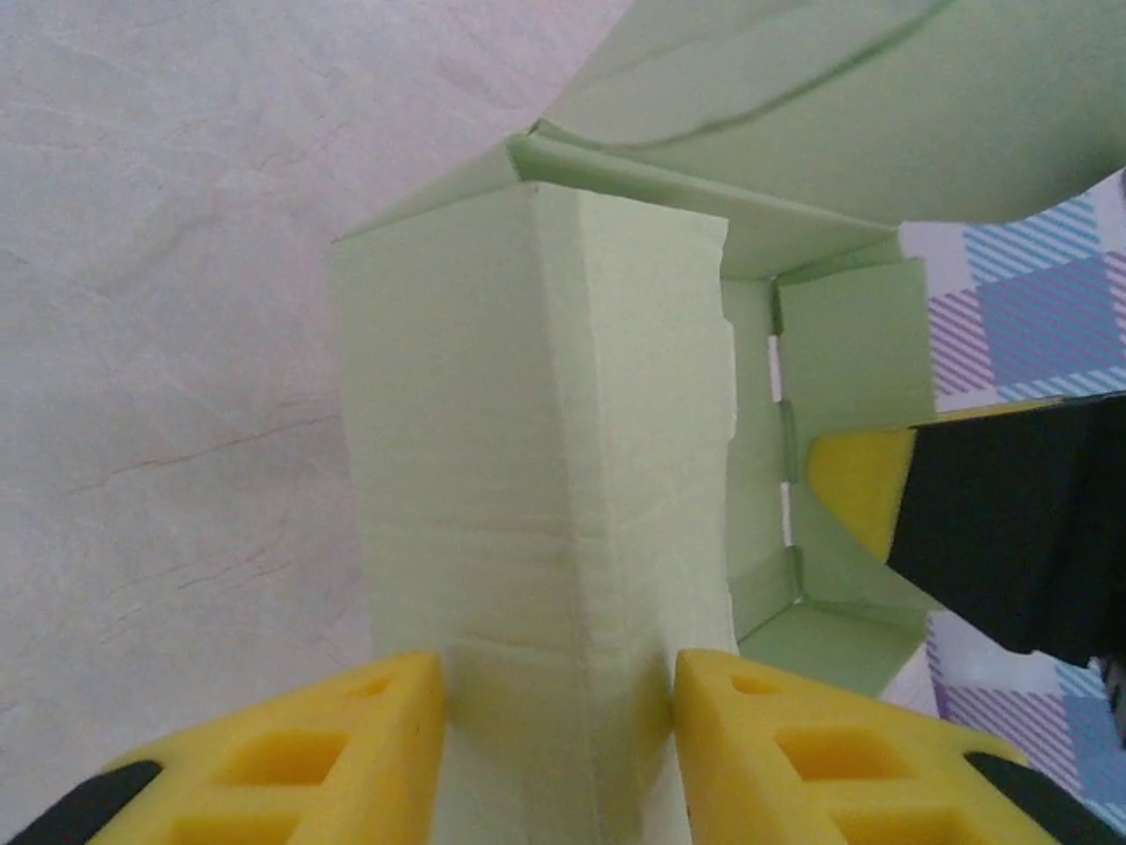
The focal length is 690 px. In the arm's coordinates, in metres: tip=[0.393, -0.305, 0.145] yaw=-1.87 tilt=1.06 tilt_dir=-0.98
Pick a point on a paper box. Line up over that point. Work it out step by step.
Paper box: at (576, 435)
Going straight down, the gripper lands at: (558, 686)
Error right in the picture: about -0.009 m, after correcting for the viewing angle (in raw pixels, the point is right of the landing spot)
Error up in the picture: about 0.031 m
Picture right, in the arm's axes = (cos(yaw), sin(yaw)) = (cos(-1.87), sin(-1.87)) = (-0.295, -0.956)
Picture up, in the arm's axes = (-sin(yaw), cos(yaw)) = (0.956, -0.295)
Move = error right * picture right + error up * picture up = -0.009 * (-0.295, -0.956) + 0.031 * (0.956, -0.295) = (0.032, -0.001) m
Goal = tip + move = (0.393, -0.305) + (0.032, -0.001) = (0.425, -0.306) m
Length of the move = sqrt(0.032^2 + (-0.001)^2) = 0.032 m
Lined up before moving (within 0.02 m)? 0.032 >= 0.02, so no
